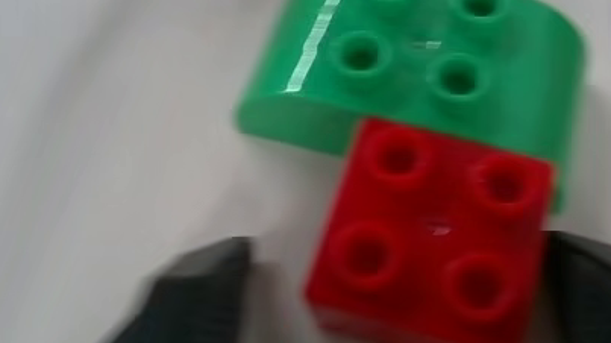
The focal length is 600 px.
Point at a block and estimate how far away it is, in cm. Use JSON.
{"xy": [426, 266], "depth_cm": 8.7}
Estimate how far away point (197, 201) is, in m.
0.114
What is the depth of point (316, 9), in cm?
10.8
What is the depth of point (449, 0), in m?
0.107
